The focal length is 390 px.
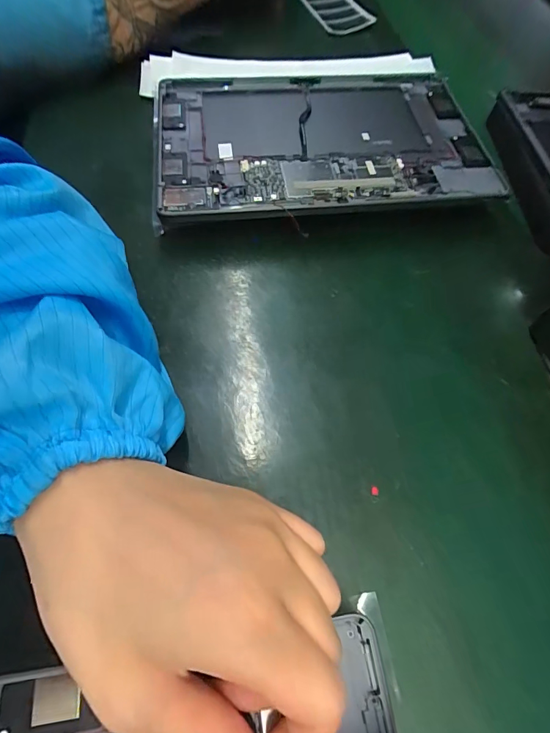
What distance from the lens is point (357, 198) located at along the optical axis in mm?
283

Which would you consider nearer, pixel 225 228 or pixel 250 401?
pixel 250 401

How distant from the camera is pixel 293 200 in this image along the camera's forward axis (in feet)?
0.907

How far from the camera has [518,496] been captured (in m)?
0.213

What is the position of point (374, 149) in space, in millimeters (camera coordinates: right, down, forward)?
(81, -177, 318)

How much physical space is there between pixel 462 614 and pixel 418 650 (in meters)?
0.027

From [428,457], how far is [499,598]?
0.238 ft

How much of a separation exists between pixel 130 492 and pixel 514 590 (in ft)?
0.618

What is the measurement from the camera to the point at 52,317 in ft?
0.504

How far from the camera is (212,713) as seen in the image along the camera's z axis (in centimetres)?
12.6

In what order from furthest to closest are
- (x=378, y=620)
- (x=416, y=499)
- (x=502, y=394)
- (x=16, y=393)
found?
(x=502, y=394) > (x=416, y=499) > (x=378, y=620) > (x=16, y=393)

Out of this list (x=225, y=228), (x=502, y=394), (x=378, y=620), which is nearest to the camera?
(x=378, y=620)

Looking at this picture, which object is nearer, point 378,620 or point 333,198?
point 378,620

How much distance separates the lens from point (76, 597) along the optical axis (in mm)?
114

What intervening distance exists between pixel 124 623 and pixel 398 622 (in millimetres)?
130

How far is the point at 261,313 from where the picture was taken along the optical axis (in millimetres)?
261

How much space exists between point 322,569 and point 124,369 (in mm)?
115

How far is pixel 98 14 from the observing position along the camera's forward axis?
13.40 inches

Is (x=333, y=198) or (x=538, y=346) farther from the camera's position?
(x=333, y=198)

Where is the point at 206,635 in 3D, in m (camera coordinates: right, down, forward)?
(-0.019, 0.076, 0.110)

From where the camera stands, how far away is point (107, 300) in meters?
0.177

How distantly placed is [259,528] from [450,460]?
13.7 centimetres

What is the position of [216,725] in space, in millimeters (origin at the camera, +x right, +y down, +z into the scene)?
(-19, 116, 126)
